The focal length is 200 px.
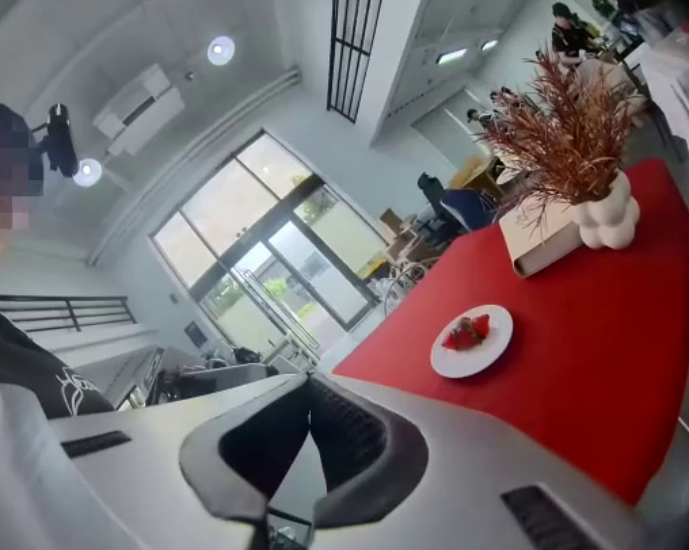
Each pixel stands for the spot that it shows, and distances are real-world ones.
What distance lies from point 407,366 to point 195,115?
5.228 meters

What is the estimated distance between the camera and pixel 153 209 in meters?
3.000

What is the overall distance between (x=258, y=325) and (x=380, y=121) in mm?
4239

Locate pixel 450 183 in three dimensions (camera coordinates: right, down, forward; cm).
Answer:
(204.0, -169.9, 354.6)

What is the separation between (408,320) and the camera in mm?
576

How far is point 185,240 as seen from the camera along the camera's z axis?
3309 millimetres

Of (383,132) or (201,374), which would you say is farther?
(383,132)

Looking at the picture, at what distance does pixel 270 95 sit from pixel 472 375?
5.212 m

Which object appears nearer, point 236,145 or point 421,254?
point 421,254

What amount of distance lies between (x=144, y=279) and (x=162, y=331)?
110.2 centimetres

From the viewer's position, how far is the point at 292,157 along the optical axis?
12.379 ft

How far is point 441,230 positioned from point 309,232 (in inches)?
87.37

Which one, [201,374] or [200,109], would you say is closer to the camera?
[201,374]

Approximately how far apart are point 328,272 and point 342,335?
1.173 meters

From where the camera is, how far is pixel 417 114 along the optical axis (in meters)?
3.959

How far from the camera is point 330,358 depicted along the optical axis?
3266mm

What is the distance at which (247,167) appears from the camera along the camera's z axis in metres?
3.636

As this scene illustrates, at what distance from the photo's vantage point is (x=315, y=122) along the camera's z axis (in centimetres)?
362.2

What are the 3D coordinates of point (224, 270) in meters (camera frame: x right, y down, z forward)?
(-2.218, -0.092, 3.383)

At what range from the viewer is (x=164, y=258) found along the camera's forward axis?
315.8cm

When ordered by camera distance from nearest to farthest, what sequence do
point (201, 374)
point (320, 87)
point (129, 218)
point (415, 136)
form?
point (201, 374), point (129, 218), point (320, 87), point (415, 136)

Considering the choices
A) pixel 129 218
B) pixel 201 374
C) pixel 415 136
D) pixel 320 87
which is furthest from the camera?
pixel 415 136

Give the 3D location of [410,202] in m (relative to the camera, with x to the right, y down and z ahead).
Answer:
(1.246, -1.341, 3.692)
